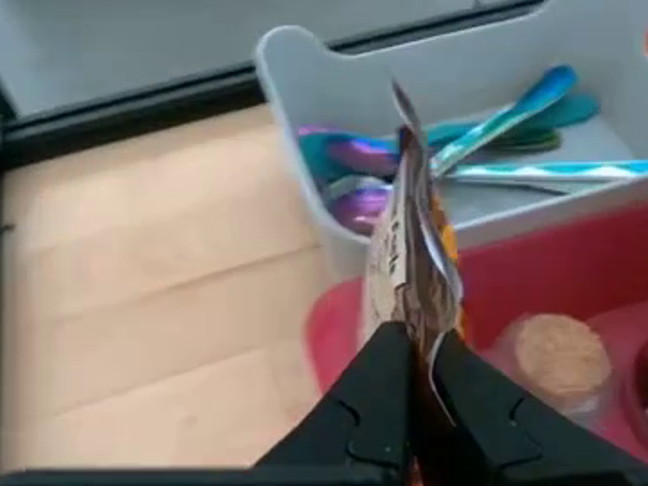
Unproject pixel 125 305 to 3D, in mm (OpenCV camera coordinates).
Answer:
(-95, 30, 284)

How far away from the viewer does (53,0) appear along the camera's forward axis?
2.117 m

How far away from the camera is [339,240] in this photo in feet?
0.665

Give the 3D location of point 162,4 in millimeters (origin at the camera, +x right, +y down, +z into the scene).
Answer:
(-559, -830, 2039)

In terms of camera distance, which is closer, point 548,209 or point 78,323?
point 548,209

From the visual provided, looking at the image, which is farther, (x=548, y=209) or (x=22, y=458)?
(x=22, y=458)

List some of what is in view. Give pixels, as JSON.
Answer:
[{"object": "snack packet", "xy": [411, 260]}]

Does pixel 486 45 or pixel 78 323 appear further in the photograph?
pixel 486 45

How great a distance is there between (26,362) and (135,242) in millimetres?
76

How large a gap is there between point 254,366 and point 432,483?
18.3cm

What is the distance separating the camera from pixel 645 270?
0.793 ft

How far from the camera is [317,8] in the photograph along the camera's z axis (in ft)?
6.353

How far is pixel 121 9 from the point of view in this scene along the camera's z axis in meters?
2.039

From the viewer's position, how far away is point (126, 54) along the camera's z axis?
1877 millimetres

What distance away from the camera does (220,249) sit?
0.299 meters

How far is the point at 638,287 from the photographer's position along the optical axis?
0.249 metres

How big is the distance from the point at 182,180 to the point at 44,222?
0.250 feet

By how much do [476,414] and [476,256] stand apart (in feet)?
0.481
